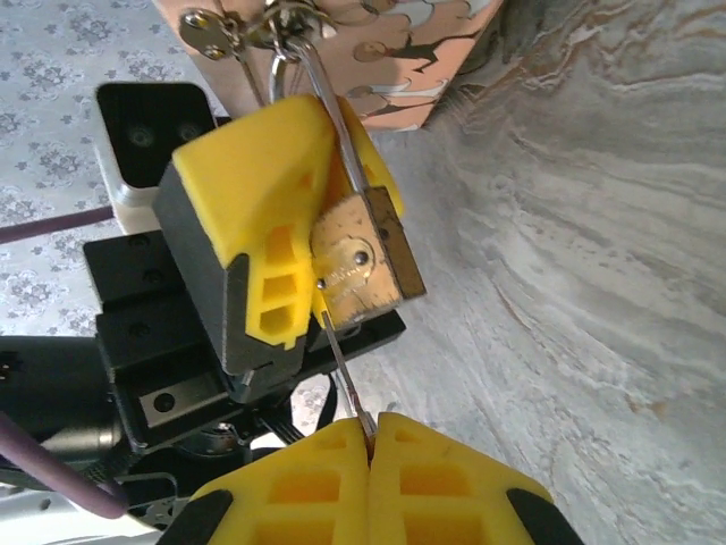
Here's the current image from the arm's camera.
Who's closer to the camera, the padlock at (361, 263) or point (540, 391)?
The padlock at (361, 263).
In this picture, how far from the camera is the hasp at (226, 27)?
Roughly 9.9 cm.
Point (523, 262) vs point (658, 387), which is nearer the lens?
Point (658, 387).
